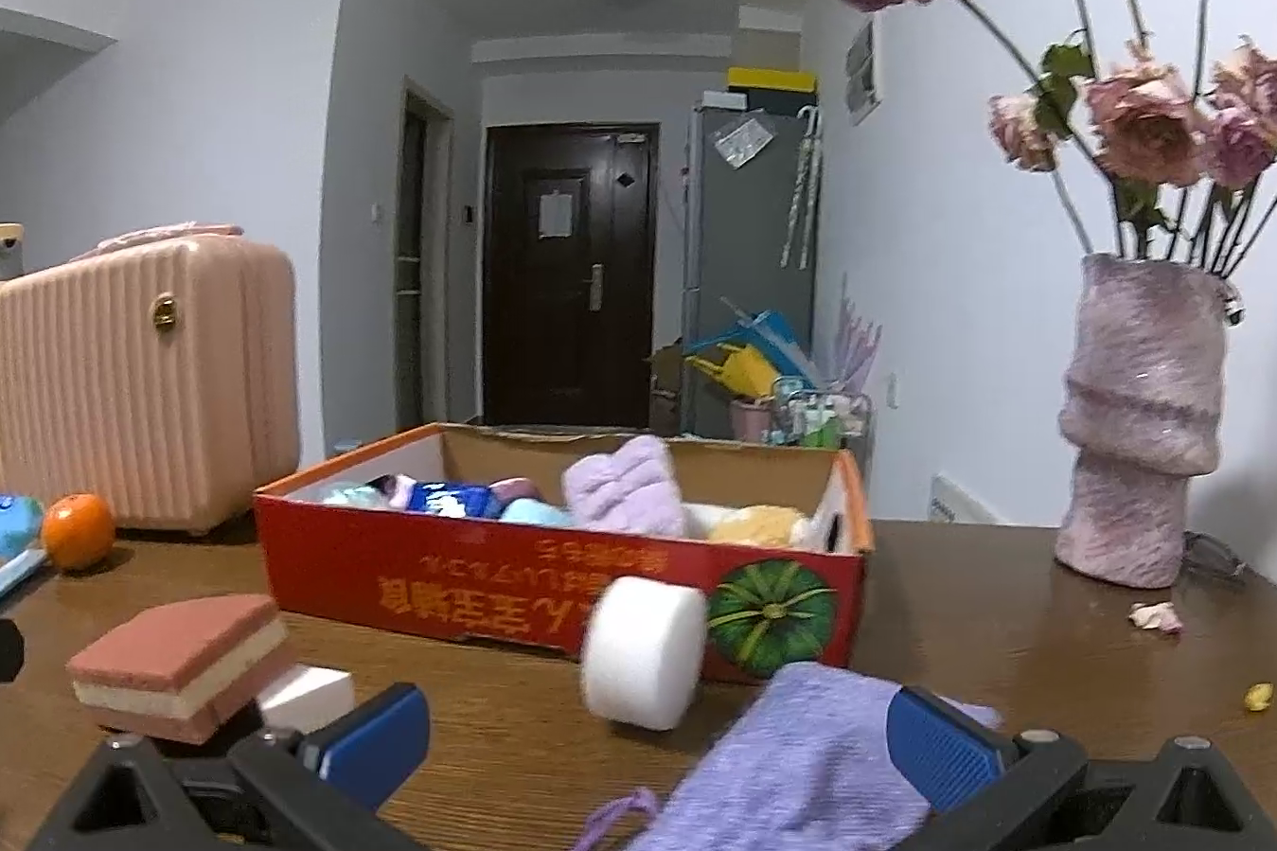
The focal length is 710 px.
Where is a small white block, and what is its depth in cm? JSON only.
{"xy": [307, 697], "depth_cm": 25.7}
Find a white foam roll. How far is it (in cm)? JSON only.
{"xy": [646, 652], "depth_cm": 25.8}
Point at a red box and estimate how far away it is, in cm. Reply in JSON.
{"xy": [556, 591], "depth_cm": 32.3}
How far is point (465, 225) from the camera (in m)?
4.123
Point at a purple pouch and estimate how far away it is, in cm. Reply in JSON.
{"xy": [792, 789], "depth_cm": 20.9}
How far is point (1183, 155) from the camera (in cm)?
24.8
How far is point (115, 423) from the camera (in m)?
0.426
